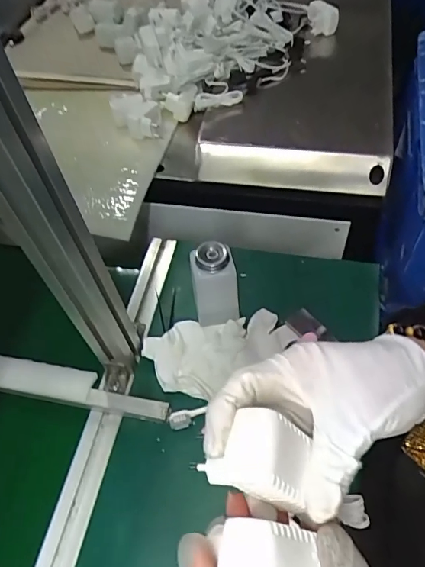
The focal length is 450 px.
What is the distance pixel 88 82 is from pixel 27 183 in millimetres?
609

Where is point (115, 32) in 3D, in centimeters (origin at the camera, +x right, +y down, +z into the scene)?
(-17.8, -46.0, 82.9)

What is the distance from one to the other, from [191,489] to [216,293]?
22.4cm

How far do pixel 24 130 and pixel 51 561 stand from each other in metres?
0.430

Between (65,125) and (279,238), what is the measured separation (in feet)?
1.284

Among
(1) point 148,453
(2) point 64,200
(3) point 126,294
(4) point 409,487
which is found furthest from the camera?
(3) point 126,294

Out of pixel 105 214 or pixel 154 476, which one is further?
pixel 105 214

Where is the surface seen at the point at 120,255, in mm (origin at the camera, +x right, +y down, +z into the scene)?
(-157, -48, 769)

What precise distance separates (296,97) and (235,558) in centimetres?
79.0

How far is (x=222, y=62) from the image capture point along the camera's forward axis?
2.451 ft

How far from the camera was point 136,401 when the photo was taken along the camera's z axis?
0.538 meters

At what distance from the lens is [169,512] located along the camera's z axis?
491mm

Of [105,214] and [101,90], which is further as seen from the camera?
[101,90]

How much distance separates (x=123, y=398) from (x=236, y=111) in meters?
0.494

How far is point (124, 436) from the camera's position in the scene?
0.533 metres

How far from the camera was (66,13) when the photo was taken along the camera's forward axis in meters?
0.959

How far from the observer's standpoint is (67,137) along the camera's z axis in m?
0.716

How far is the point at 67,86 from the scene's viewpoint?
81.3 centimetres

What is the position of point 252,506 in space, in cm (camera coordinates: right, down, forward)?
(2.1, 11.8, 23.9)

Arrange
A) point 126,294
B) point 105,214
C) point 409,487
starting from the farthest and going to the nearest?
1. point 126,294
2. point 105,214
3. point 409,487

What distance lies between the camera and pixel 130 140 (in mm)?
760

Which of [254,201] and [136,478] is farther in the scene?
[254,201]

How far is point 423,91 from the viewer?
0.710 meters
